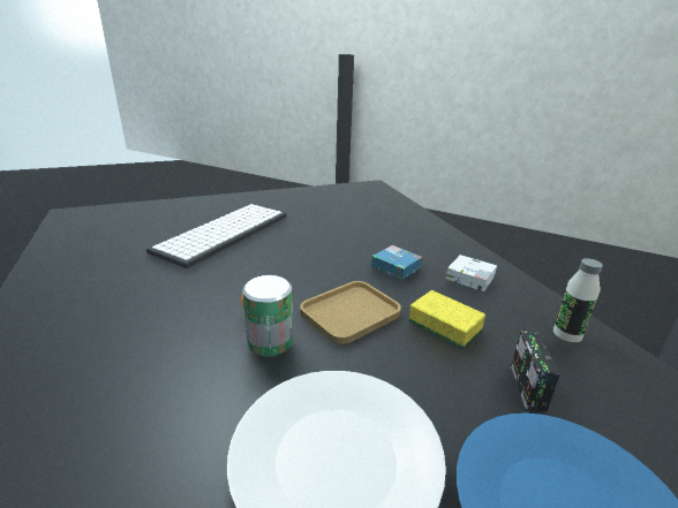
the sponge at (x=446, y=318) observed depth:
0.695 m
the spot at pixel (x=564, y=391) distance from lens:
0.605 m
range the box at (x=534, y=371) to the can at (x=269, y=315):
0.376 m
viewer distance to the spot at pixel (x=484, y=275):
0.844 m
